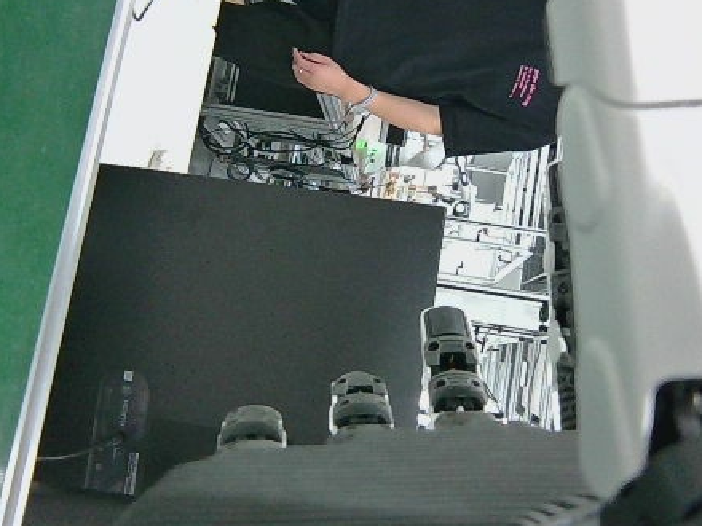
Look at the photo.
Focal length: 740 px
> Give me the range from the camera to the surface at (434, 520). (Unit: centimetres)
7.9
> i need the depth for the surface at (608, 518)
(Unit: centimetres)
7.1
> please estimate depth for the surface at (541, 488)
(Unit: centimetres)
8.3
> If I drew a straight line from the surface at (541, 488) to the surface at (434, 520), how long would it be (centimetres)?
1.4
